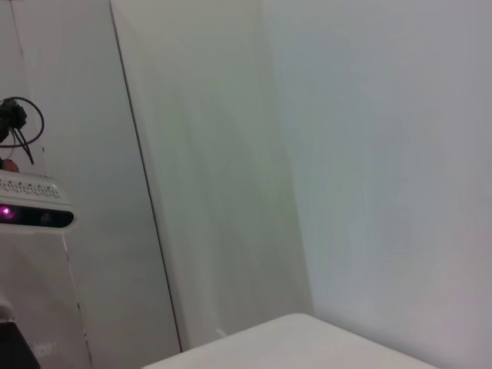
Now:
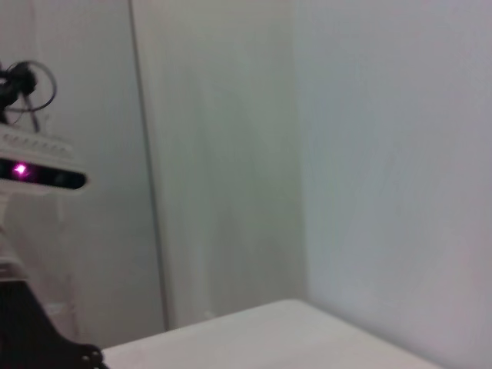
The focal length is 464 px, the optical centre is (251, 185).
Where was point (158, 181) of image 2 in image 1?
[159, 203]
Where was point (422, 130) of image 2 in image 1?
[405, 135]
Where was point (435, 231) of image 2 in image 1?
[428, 233]
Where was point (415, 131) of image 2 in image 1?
[398, 137]
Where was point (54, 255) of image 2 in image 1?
[62, 286]
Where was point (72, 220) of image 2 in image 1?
[77, 249]
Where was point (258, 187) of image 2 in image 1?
[256, 202]
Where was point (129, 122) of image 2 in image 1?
[126, 147]
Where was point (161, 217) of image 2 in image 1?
[164, 238]
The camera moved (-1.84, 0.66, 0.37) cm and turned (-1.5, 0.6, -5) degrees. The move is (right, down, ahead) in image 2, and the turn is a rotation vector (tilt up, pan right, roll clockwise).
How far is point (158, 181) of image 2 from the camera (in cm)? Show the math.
Same point in image 1: (159, 203)
Lens distortion: small
With the camera's turn undone = (159, 203) rotated by (1.5, -0.6, 5) degrees = (153, 183)
Parallax in x = 153 − 158 = -5 px, too small to triangulate
Depth ≈ 184.3 cm
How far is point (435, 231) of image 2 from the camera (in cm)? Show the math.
Same point in image 1: (428, 233)
Lens distortion: small
With the camera's turn undone = (428, 233) rotated by (1.5, -0.6, 5) degrees = (418, 236)
Parallax in x = 418 − 435 = -17 px
Pixels from centre = 418 − 251 = 167 px
Depth = (focal length × move right − pixels from centre × move ahead) ÷ parallax = (464 × (-1.84) − 167 × 0.37) ÷ (-17) = (-853.76 − 61.79) ÷ (-17) = -915.55 ÷ (-17) = 53.9 cm
